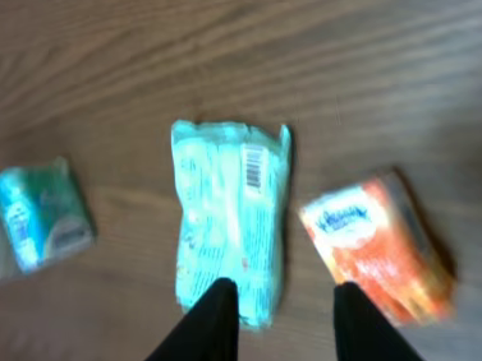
> If you sort the green wipes pack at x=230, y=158 and the orange packet at x=361, y=220 by x ascending, which is at index 0, the green wipes pack or the orange packet at x=361, y=220?
the green wipes pack
> If the photo were rotated 90 degrees counterclockwise, would the orange packet at x=361, y=220 appear above or below the green wipes pack?
above
